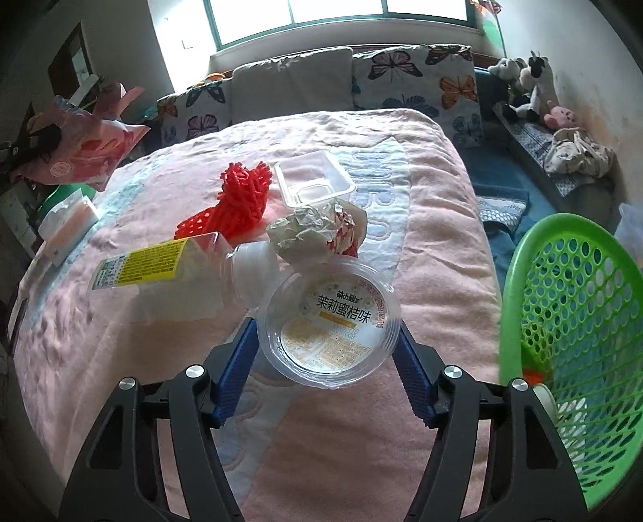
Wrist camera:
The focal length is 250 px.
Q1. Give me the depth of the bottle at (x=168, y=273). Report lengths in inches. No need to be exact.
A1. 5

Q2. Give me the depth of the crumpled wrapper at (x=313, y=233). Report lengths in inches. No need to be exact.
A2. 5

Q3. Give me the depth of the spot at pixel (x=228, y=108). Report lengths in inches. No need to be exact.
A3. 39

